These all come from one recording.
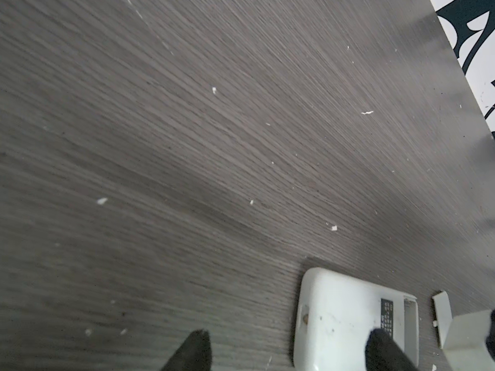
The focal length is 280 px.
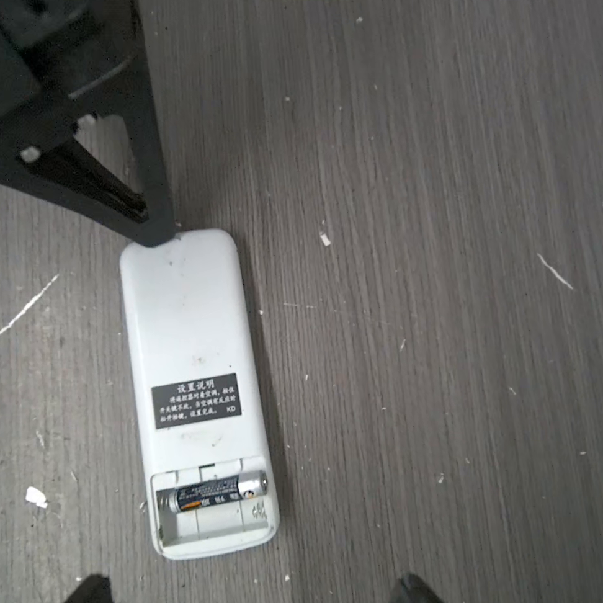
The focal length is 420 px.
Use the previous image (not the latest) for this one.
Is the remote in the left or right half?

right

